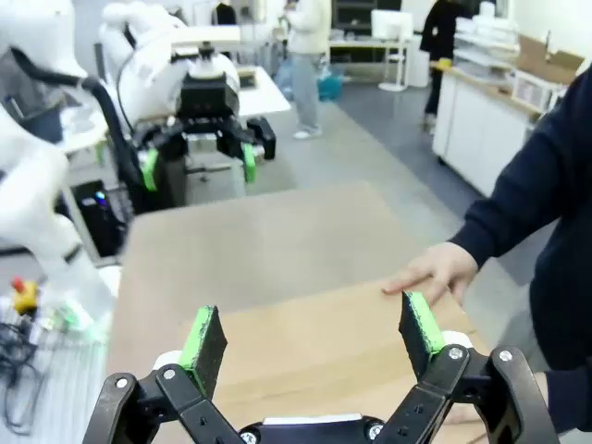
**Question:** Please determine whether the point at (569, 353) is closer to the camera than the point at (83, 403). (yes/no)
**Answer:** yes

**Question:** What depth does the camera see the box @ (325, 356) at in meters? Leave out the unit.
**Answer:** 0.359

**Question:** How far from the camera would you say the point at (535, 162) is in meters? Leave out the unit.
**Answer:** 0.397

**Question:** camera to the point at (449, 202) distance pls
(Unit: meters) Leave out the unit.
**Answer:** 2.172

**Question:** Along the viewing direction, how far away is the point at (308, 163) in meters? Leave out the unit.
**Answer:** 2.597

